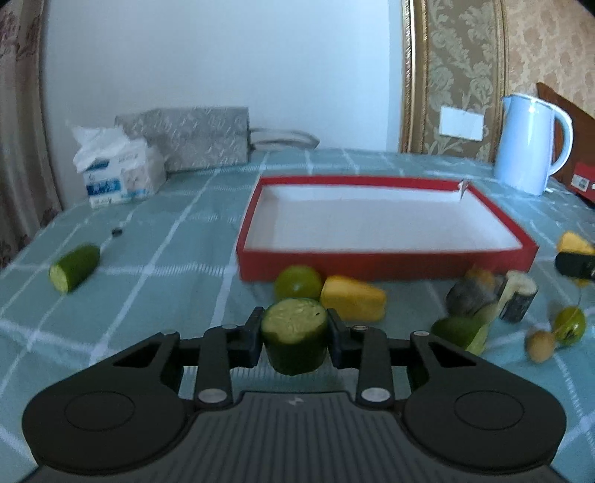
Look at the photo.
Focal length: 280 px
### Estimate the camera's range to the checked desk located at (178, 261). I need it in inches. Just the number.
10.4

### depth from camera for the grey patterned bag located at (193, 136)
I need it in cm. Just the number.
49.5

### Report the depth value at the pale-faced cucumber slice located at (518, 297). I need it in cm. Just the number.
16.8

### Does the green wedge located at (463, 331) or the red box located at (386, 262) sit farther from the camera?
red box

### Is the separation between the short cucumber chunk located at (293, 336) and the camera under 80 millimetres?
no

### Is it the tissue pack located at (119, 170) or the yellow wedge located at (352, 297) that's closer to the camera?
yellow wedge

